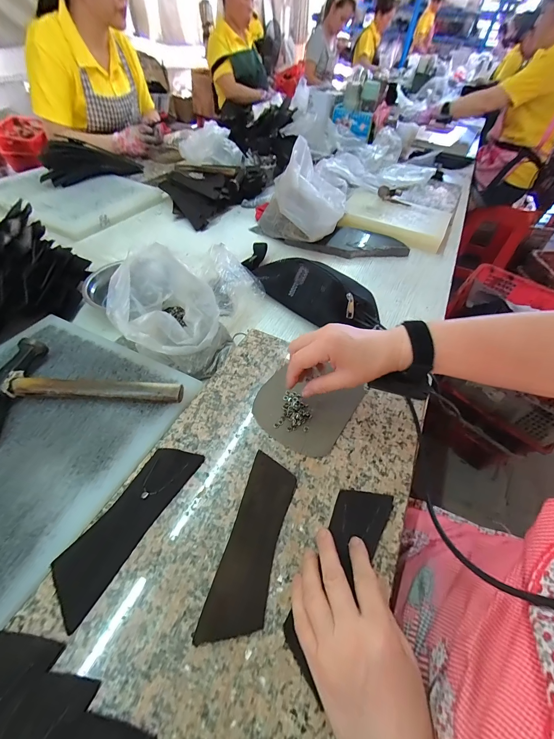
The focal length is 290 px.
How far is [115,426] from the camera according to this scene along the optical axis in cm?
35.8

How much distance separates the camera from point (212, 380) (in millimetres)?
422

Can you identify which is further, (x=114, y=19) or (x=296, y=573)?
(x=114, y=19)

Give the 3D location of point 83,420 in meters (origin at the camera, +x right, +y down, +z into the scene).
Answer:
(-0.242, 0.064, 0.363)

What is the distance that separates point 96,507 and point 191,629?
150 millimetres

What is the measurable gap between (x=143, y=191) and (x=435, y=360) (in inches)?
35.14

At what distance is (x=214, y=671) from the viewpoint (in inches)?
9.23

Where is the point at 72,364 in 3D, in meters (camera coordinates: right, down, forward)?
(-0.292, -0.007, 0.416)

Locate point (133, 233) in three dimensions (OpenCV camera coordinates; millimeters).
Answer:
(-380, -362, 772)

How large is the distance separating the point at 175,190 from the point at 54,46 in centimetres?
62.6

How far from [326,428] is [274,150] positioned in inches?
39.73

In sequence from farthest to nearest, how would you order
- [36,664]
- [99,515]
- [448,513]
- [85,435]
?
[448,513]
[85,435]
[99,515]
[36,664]

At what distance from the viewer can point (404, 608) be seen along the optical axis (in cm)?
29.0

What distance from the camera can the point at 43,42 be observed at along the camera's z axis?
0.877 meters

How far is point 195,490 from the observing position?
1.058 feet

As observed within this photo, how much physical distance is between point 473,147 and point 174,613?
7.564 ft

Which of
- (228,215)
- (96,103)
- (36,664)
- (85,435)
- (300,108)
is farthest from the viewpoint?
(300,108)

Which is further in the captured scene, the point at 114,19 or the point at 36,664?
the point at 114,19

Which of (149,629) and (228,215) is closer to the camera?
(149,629)

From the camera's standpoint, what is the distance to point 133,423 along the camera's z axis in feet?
1.190

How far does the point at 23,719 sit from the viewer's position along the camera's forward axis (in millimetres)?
211

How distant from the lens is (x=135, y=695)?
0.224 meters

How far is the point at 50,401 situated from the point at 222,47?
225.5 centimetres
